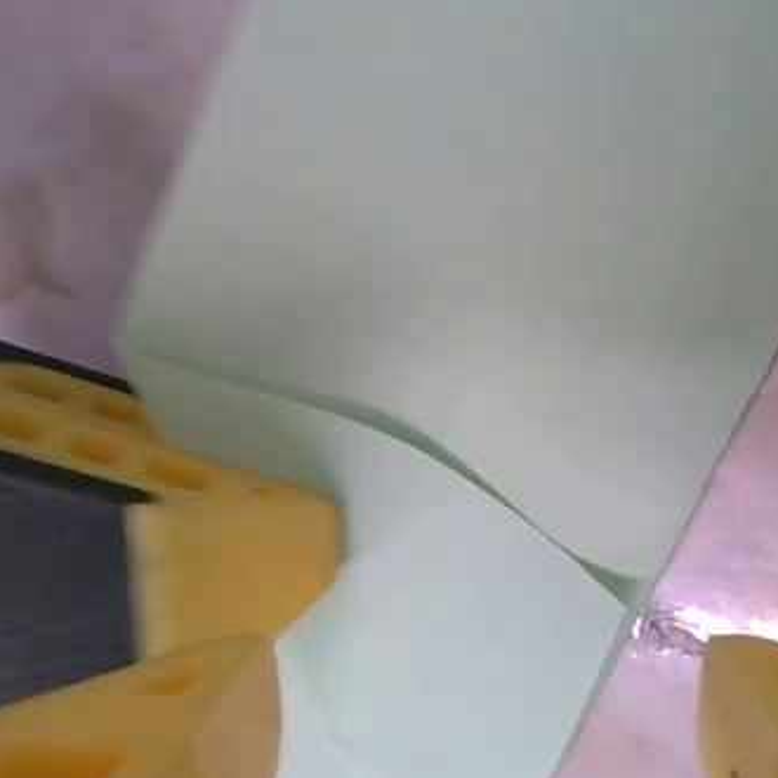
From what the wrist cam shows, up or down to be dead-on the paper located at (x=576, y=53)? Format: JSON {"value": "up"}
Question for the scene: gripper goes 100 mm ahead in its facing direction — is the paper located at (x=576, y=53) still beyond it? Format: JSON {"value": false}
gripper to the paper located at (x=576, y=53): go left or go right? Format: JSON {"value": "right"}
